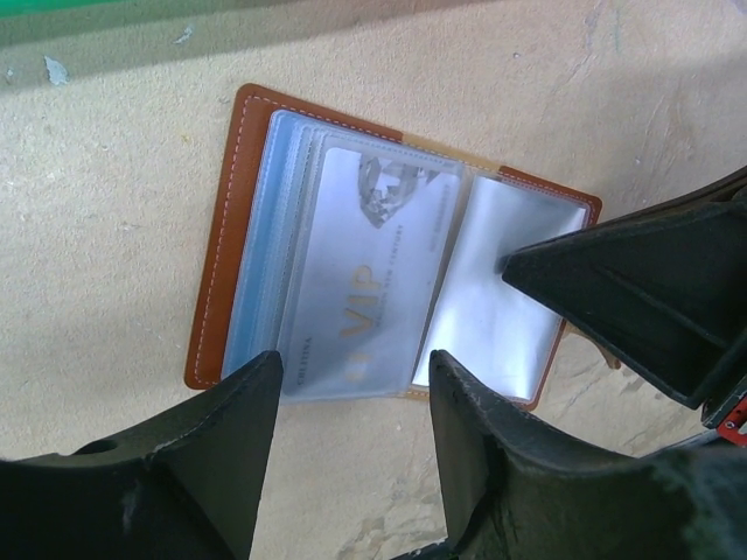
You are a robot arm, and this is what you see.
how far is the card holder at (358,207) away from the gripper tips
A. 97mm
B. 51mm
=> B. 51mm
